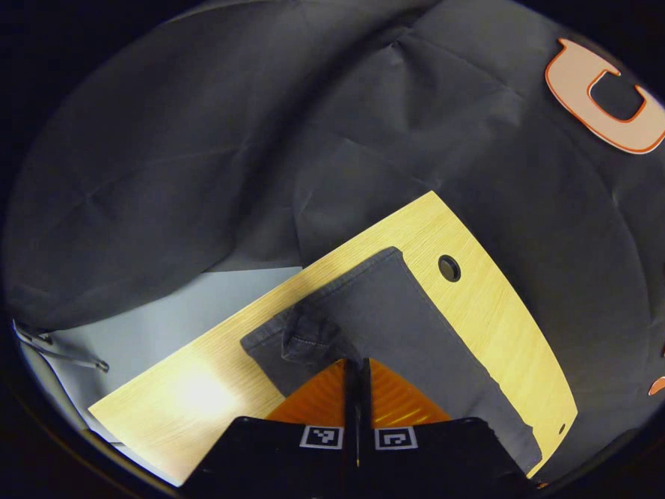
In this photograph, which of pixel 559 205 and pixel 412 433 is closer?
pixel 412 433

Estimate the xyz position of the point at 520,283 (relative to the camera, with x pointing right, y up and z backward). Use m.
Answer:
(0.459, -0.092, -0.452)

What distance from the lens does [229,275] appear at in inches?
37.90

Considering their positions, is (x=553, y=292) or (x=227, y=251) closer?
(x=553, y=292)

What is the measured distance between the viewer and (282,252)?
95.6cm

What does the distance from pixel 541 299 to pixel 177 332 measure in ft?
4.133

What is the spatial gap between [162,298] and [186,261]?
0.324m

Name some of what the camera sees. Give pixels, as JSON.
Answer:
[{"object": "wooden table", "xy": [501, 324]}]

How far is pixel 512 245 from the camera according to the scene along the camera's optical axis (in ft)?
1.460

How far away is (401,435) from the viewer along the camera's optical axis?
54 millimetres

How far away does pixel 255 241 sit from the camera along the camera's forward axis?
872mm

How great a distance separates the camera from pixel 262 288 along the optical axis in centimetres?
97.9

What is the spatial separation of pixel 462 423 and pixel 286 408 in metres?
0.072

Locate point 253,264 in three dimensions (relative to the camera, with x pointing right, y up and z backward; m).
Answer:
(-0.335, -0.068, -0.967)

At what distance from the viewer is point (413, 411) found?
0.074m

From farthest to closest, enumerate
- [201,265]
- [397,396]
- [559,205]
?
[201,265]
[559,205]
[397,396]

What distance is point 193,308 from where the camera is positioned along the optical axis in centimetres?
86.6

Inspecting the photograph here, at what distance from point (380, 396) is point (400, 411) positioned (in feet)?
0.052
